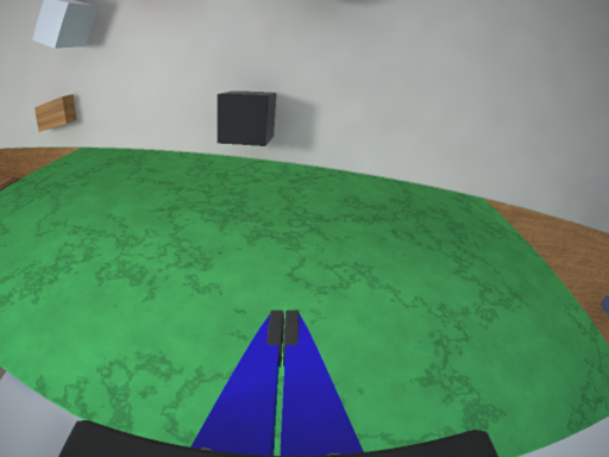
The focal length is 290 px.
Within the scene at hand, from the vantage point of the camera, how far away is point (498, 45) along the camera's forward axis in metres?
0.199

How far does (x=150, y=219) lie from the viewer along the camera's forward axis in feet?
2.115

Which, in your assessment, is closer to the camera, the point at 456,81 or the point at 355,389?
the point at 456,81

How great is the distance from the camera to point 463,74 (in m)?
0.221

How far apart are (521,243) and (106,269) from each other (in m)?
1.193

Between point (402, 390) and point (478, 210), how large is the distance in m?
0.911

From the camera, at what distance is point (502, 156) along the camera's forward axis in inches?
10.11

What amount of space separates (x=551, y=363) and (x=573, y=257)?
1.653 m

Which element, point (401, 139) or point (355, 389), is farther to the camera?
point (355, 389)

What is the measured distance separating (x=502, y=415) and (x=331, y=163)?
0.441 m

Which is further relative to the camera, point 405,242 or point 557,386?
point 405,242

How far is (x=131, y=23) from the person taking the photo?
0.681ft

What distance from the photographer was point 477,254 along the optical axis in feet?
2.298

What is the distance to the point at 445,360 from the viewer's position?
0.395 metres

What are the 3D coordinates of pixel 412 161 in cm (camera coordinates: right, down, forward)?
(10.9, -6.8, 27.1)

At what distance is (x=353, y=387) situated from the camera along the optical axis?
1.143 ft

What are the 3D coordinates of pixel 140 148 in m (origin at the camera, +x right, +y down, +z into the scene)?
(-0.184, -0.090, 0.279)

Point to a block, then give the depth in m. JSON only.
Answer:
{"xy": [245, 118], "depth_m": 0.220}
